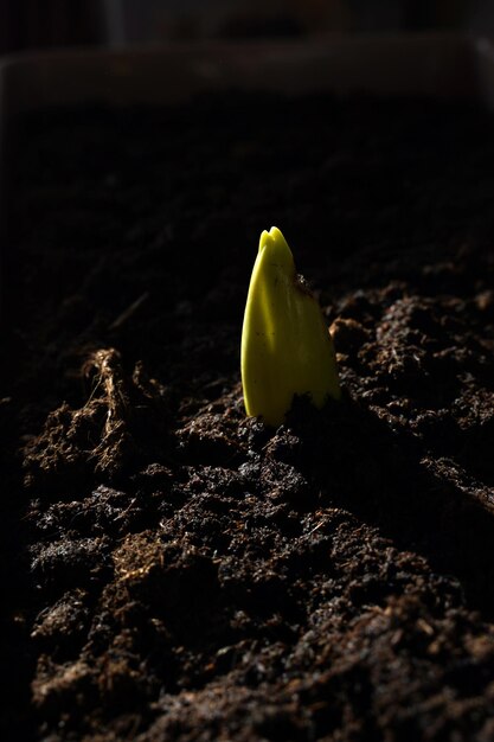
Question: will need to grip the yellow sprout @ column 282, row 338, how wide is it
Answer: 17 millimeters

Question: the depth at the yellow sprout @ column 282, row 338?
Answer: 288 millimeters

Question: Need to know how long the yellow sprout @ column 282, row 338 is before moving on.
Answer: 38 millimeters

